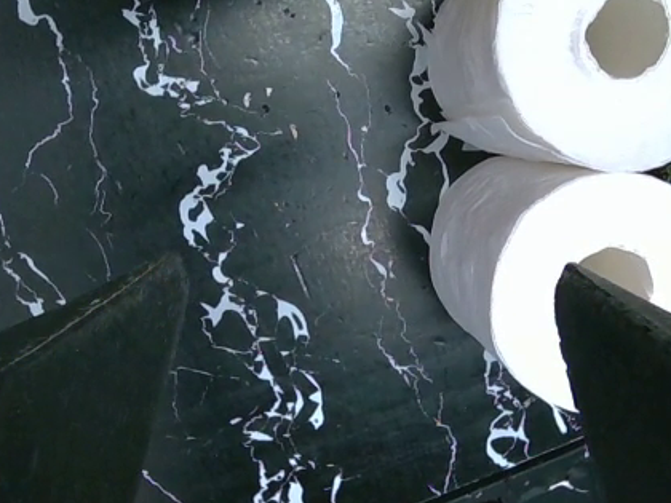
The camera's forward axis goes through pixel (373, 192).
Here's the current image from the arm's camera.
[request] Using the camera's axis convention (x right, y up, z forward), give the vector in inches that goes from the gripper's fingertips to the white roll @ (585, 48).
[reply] (3.3, 2.9, 3.6)
